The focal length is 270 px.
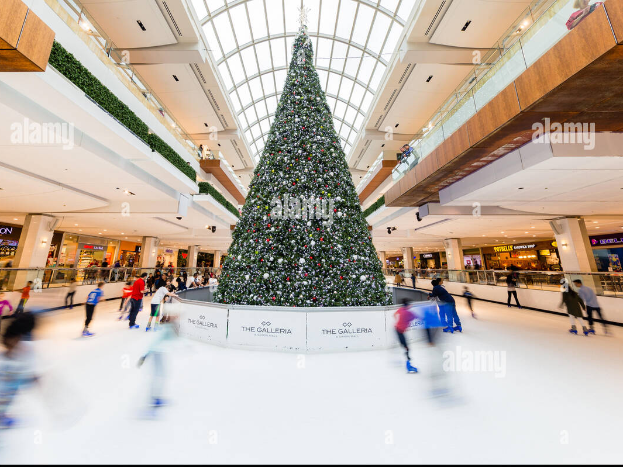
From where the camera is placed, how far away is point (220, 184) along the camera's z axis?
20.4m

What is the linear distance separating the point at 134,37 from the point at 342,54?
13545mm

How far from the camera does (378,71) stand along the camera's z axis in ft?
62.4

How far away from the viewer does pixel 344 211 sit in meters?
6.42

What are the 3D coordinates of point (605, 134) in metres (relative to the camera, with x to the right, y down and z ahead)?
(6.00, -2.02, 5.80)

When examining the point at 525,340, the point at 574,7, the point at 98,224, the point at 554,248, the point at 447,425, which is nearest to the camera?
the point at 447,425

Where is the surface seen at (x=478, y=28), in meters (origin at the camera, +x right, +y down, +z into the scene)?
(6.82, -8.44, 11.51)

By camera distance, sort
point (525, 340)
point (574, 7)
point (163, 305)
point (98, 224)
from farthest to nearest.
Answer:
point (98, 224) → point (163, 305) → point (525, 340) → point (574, 7)

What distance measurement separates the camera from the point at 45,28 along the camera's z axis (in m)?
3.74

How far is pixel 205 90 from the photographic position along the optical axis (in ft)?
50.1

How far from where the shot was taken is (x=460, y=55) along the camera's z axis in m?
12.6

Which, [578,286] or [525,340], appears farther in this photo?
[578,286]

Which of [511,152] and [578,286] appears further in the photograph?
[578,286]

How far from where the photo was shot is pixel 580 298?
7.86m

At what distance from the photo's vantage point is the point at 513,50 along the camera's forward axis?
20.1 feet

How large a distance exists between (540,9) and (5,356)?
1121 centimetres

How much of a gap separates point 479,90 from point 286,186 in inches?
214

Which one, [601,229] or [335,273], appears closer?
[335,273]

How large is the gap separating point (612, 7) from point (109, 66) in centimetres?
1039

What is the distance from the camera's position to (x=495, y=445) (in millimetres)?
2545

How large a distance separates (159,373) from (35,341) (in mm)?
1267

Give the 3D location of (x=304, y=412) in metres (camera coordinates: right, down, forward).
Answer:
(-0.09, 2.08, 3.09)

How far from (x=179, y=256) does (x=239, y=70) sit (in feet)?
86.9
